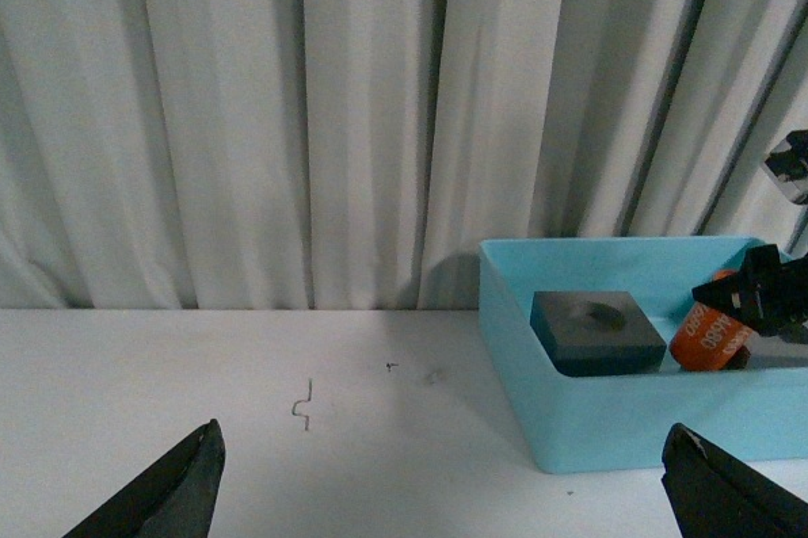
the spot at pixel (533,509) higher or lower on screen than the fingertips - lower
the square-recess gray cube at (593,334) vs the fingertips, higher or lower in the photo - higher
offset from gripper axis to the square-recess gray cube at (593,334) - 159 millimeters to the right and 159 millimeters down
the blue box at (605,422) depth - 398 millimeters
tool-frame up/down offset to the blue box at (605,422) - 198 millimeters down
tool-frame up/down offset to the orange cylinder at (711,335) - 174 millimeters down
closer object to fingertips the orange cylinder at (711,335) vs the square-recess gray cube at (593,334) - the square-recess gray cube
